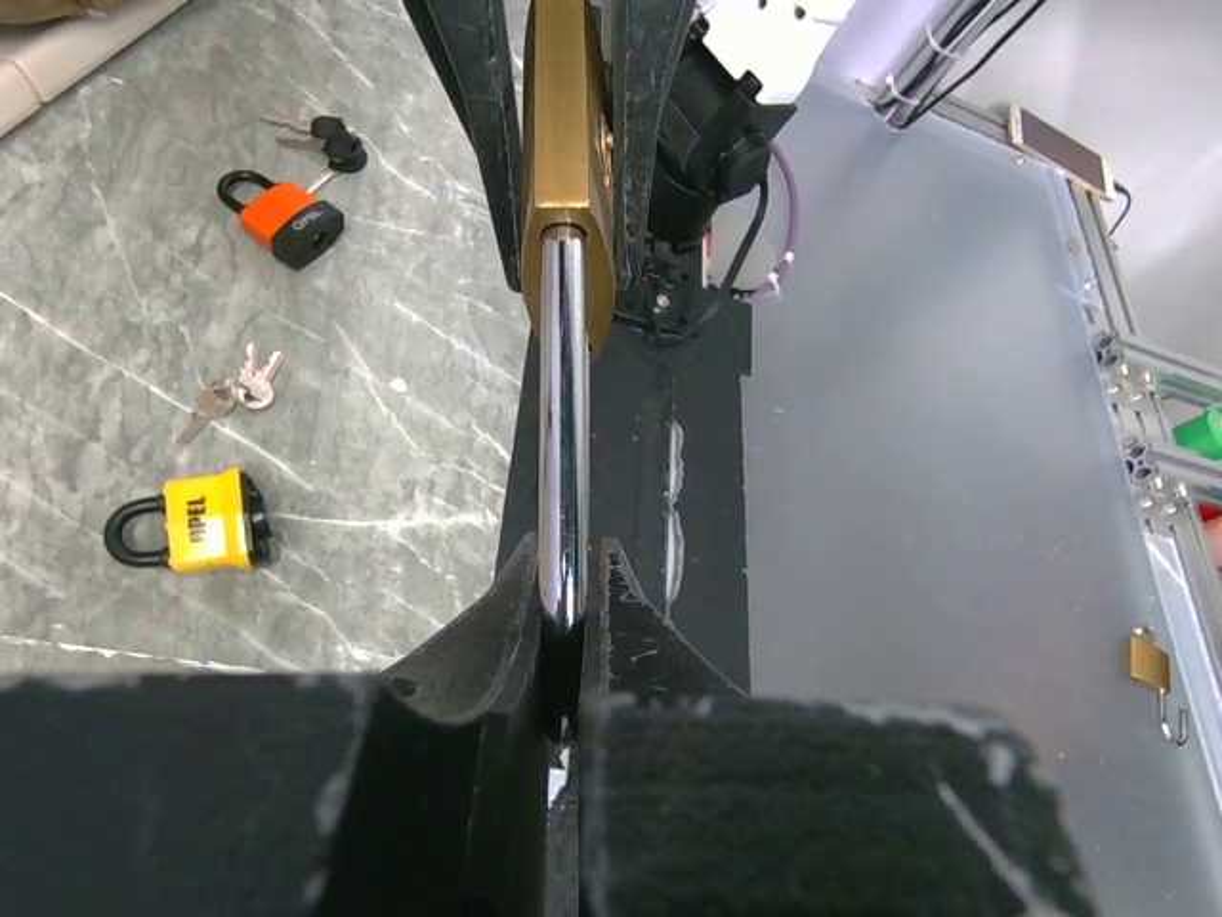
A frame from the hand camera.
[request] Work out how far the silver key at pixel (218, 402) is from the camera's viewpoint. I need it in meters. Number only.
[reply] 0.399
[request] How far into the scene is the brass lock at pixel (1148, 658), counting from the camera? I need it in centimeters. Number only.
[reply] 55.0
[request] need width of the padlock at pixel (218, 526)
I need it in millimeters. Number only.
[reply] 44
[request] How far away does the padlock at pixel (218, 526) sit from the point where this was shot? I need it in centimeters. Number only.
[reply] 34.8
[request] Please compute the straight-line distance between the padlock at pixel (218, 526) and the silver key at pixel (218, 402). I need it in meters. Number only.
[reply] 0.085
